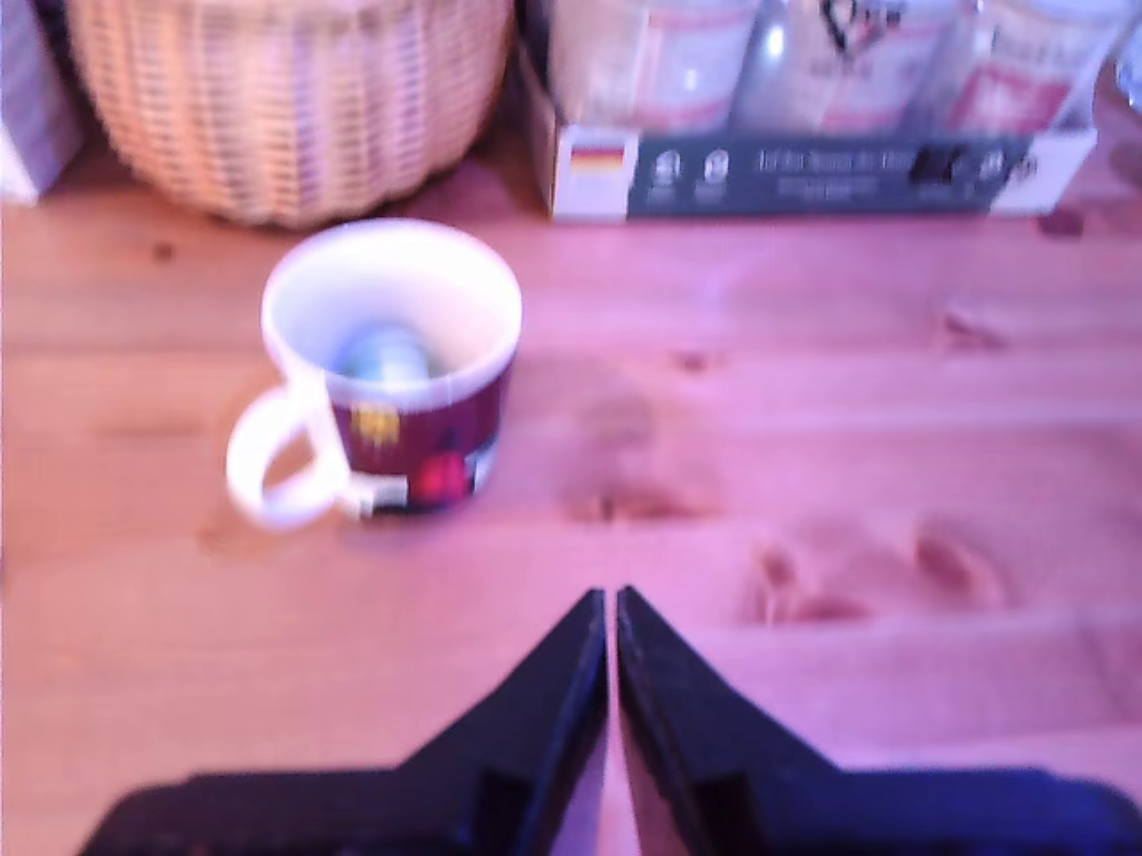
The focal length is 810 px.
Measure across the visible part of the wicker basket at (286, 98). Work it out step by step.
True span ≈ 17.8 cm
Edges: (97, 114), (486, 114)
Apparent span = 486 - 97 = 389 px
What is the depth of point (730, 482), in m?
0.335
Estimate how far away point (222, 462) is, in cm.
31.2
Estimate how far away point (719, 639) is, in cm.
29.0
